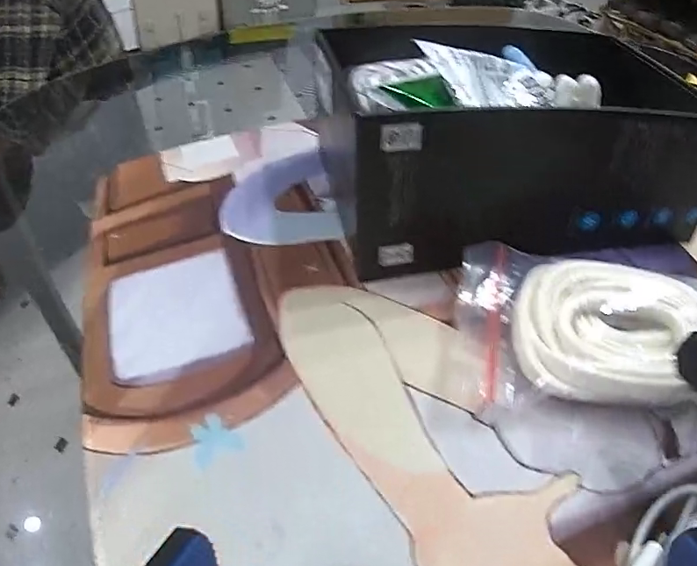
Q: Tell me the distance from the viewpoint to the point at (x=223, y=383). A rough figure will do.
A: Roughly 19cm.
Q: Which lies at the greater depth: the point at (x=105, y=139) or the point at (x=368, y=409)?
A: The point at (x=105, y=139).
Q: How far is the point at (x=140, y=533) from where the picture was taken? A rough figure will do.
A: Roughly 14cm.
Q: How far back from the lens is the point at (x=196, y=118)? A rough figure will do.
A: Roughly 37cm.
Q: How far back from the lens is the point at (x=554, y=227)? A rough figure will do.
A: Roughly 22cm.
Q: Looking at this photo, what's the depth of the point at (x=386, y=249)? A rough figure will do.
A: Roughly 21cm.
